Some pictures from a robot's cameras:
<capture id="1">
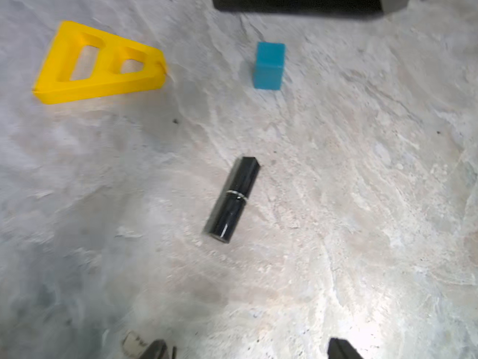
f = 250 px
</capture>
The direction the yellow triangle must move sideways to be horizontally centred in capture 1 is right.
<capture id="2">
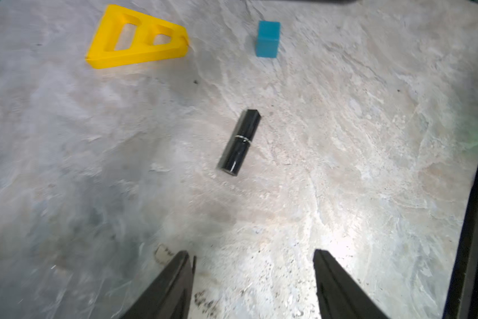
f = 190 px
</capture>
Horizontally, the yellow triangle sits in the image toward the left.
